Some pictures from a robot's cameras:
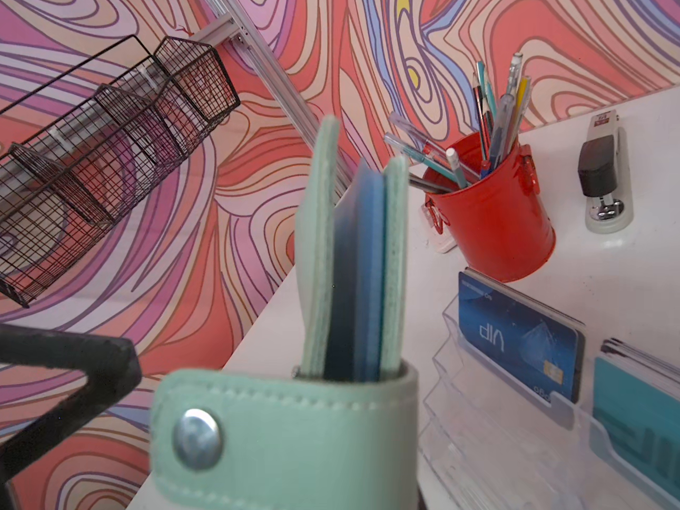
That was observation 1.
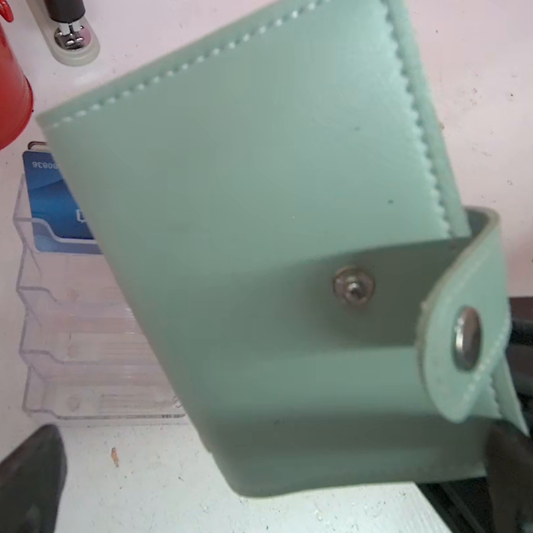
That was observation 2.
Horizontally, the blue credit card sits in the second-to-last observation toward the right.
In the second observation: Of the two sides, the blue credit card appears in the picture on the left.
